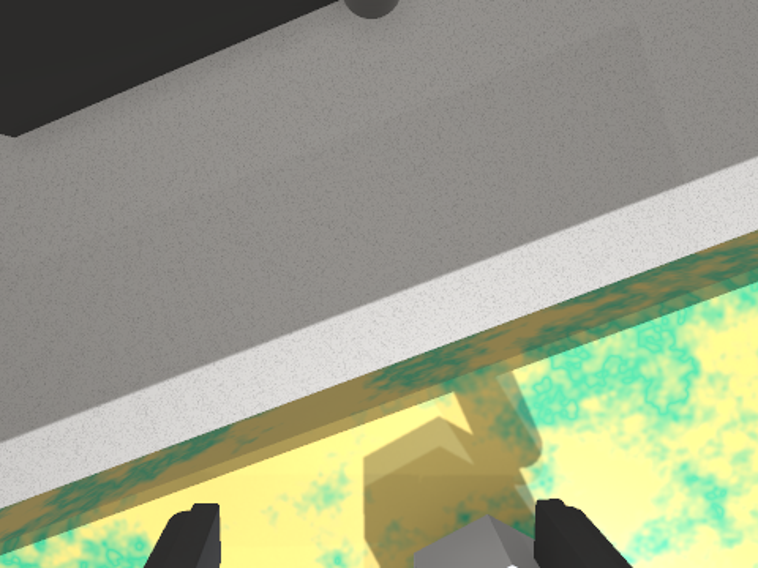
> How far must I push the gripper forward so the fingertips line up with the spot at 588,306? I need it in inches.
approximately 1.0 inches
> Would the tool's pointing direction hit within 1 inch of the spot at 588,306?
no
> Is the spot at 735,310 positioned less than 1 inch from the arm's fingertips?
no
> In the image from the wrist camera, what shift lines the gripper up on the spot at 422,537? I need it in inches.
right: 0.4 inches, then down: 0.3 inches
